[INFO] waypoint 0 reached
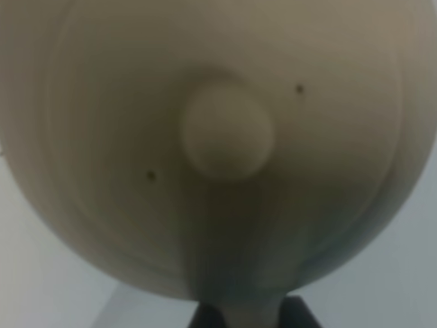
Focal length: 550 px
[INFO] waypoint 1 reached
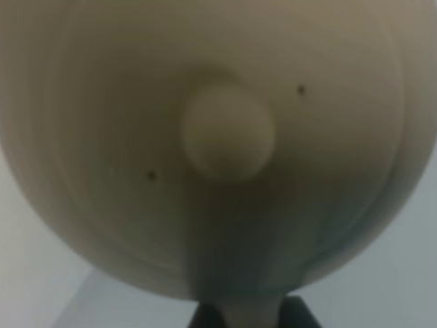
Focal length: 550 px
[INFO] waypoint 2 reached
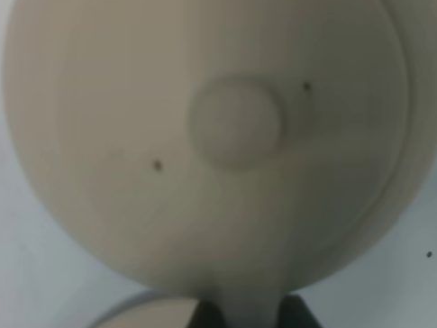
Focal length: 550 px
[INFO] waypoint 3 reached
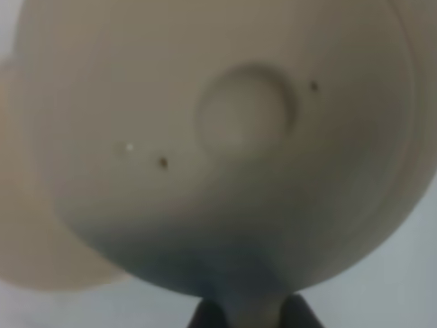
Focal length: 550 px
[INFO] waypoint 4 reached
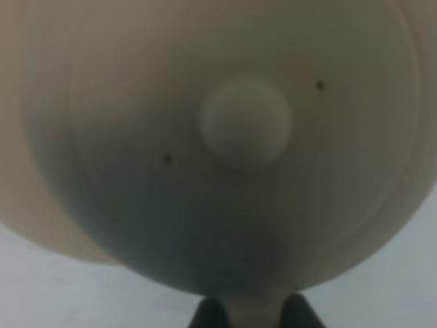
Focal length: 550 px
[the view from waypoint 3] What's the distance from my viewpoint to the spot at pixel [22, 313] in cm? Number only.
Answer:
26.7
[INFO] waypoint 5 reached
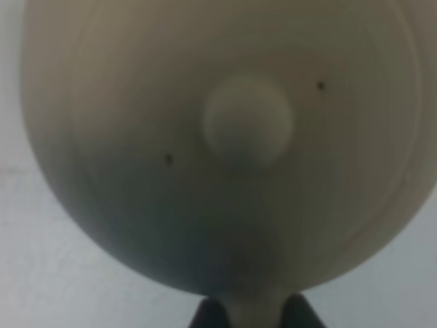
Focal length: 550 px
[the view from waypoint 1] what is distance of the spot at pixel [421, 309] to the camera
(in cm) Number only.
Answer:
45.6
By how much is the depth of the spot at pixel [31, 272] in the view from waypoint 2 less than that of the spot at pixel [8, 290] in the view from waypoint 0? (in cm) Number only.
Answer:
15.7
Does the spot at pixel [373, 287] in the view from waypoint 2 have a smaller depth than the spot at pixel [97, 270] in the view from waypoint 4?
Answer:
No.
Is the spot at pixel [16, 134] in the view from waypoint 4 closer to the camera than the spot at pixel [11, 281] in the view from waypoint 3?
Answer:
Yes.
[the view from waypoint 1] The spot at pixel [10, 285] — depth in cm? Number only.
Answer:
41.3
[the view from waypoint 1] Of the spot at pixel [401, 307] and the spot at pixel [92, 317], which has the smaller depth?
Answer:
spot at pixel [401, 307]
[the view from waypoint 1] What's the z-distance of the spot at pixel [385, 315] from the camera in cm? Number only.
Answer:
47.2
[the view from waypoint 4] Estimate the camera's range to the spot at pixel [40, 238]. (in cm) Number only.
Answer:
19.2
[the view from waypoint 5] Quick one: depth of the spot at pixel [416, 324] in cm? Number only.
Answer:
19.5
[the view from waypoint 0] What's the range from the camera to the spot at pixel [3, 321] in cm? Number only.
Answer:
39.3
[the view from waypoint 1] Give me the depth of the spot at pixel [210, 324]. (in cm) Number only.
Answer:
10.1
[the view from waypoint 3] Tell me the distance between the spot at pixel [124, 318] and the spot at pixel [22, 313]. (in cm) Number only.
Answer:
4.8
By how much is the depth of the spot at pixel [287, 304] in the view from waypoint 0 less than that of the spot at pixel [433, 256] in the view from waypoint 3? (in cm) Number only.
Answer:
18.2
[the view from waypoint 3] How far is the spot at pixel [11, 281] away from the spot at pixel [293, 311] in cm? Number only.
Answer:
19.4
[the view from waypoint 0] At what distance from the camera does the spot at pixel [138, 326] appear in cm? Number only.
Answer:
55.5
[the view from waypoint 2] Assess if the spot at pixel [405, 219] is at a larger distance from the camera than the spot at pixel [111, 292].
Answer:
Yes.
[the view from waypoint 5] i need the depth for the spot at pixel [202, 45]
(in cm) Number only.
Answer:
14.2
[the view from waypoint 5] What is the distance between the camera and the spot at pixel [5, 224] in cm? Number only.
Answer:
17.9
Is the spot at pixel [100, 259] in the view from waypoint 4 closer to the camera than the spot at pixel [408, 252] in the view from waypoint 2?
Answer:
Yes.
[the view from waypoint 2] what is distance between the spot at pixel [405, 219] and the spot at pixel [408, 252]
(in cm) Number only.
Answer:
1.9
